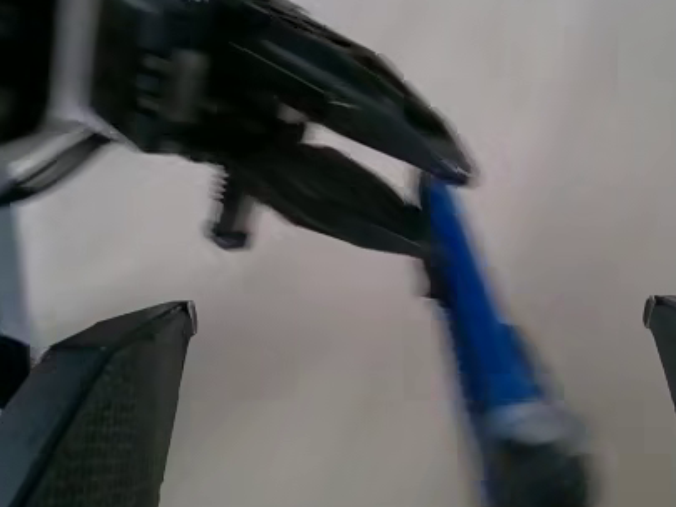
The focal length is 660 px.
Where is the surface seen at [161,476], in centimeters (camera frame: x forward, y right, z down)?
(8.9, -2.4, 3.0)

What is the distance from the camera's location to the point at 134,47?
0.155 m

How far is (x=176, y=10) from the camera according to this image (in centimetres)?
14.9

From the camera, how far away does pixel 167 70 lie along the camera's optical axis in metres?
0.156

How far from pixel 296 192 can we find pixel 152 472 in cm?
9.3

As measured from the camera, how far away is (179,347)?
99 millimetres

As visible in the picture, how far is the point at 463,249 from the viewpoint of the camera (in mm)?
141

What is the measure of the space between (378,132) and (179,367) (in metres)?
0.071

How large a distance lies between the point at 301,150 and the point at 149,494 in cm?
10.2

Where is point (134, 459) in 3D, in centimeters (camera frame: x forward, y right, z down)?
(7.9, -2.4, 2.4)

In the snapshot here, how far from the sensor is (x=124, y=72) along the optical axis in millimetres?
160

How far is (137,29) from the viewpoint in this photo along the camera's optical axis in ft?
0.500

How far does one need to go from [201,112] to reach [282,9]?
0.032m

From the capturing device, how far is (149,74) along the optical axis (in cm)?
15.8

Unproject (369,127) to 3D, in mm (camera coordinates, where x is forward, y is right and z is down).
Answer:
(145, 7, -28)

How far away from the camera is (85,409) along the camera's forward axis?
0.225 feet

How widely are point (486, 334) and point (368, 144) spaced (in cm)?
5.5
